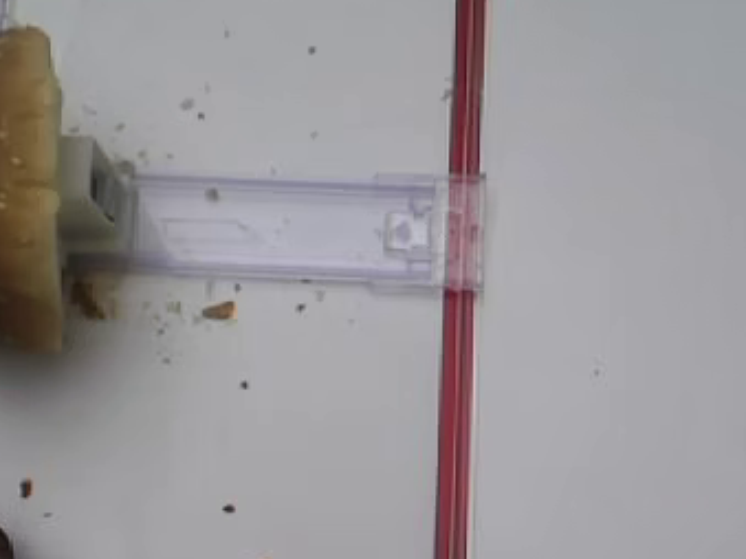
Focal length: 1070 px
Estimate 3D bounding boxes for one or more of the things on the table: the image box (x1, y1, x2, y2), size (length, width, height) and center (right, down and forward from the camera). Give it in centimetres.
- clear plastic rail: [64, 158, 484, 293]; [13.1, 3.9, 1.6]; [-3.0, -2.0, 35.2] cm

